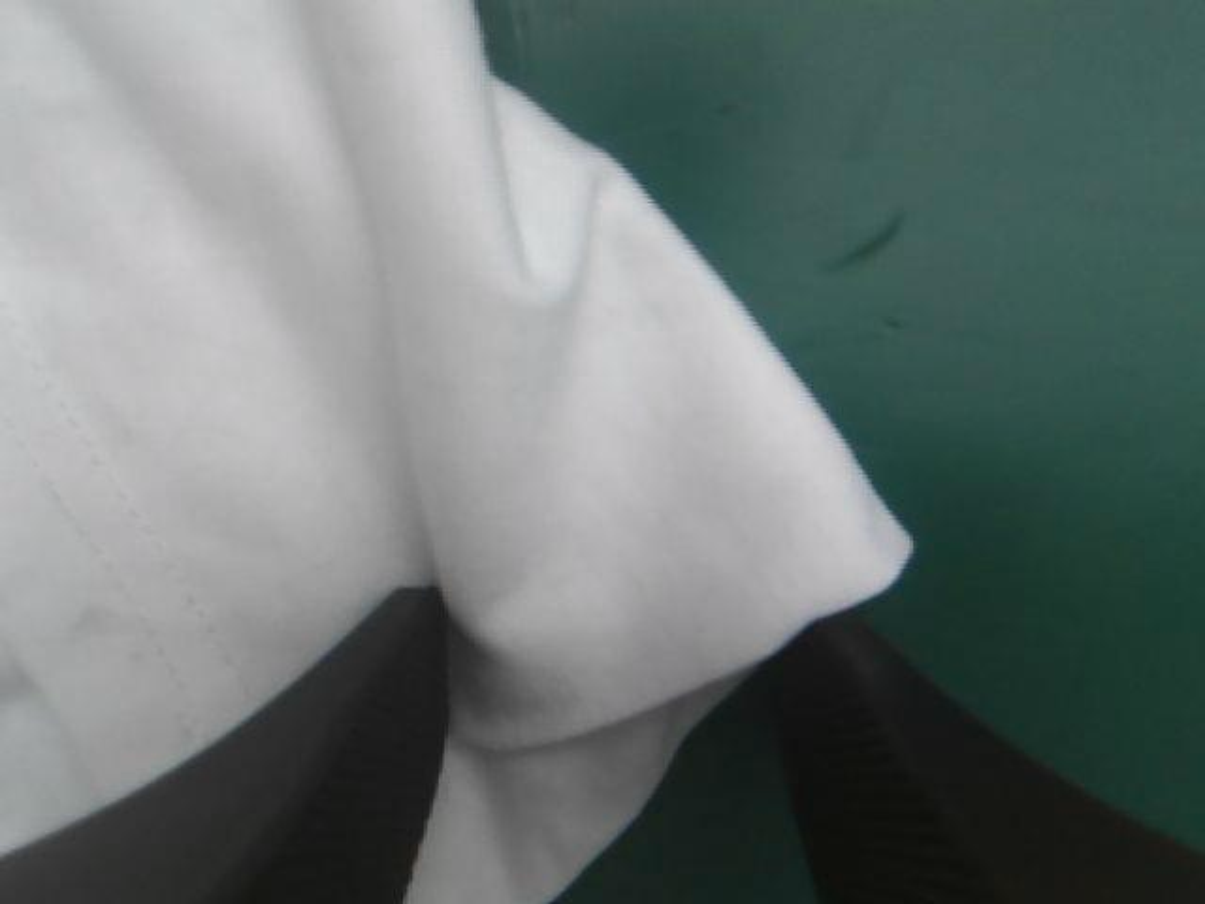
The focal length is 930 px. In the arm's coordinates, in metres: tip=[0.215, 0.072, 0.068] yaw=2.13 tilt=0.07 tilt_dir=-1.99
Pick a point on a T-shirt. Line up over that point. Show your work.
T-shirt: at (285, 338)
Where the gripper would land: (610, 652)
Gap right in the image ≈ -0.038 m
Gap up in the image ≈ 0.043 m
Image right, in the arm's axes = (cos(yaw), sin(yaw)) = (cos(2.13), sin(2.13)) = (-0.531, 0.848)
Image up, in the arm's axes = (-sin(yaw), cos(yaw)) = (-0.848, -0.531)
Move = gap right * image right + gap up * image up = -0.038 * (-0.531, 0.848) + 0.043 * (-0.848, -0.531) = (-0.016, -0.055) m
Target = tip + move = (0.215, 0.072) + (-0.016, -0.055) = (0.199, 0.017) m
Length of the move = sqrt((-0.016)^2 + (-0.055)^2) = 0.057 m
Already lined up (within 0.02 m)? 0.057 >= 0.02, so no
